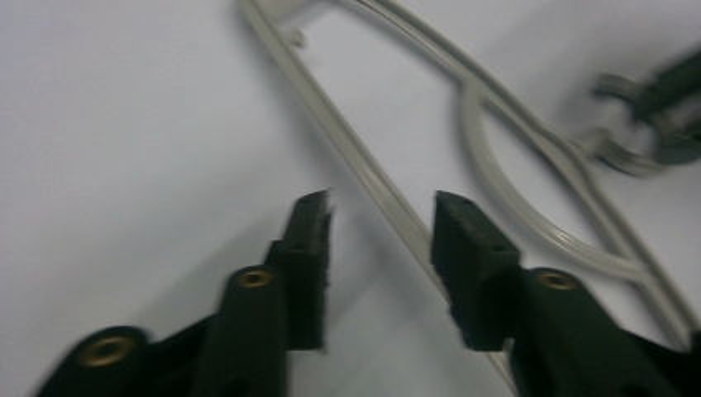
Prompt: ok so pixel x=324, y=93 and pixel x=68, y=205, which one is further away from the camera in this shot
Response: Given pixel x=324, y=93 and pixel x=68, y=205, the farther one from the lens is pixel x=324, y=93.

Prompt: ok so pixel x=230, y=285 and pixel x=551, y=105, which one is further away from the camera in this shot
Response: Given pixel x=230, y=285 and pixel x=551, y=105, the farther one from the lens is pixel x=551, y=105.

Prompt: ok so pixel x=371, y=169 and pixel x=200, y=17, which one is further away from the camera in this shot
Response: Given pixel x=371, y=169 and pixel x=200, y=17, the farther one from the lens is pixel x=200, y=17.

Prompt: How far do you reckon pixel x=551, y=105 is from pixel x=68, y=205?
Response: The real-world distance between pixel x=551, y=105 and pixel x=68, y=205 is approximately 0.236 metres.

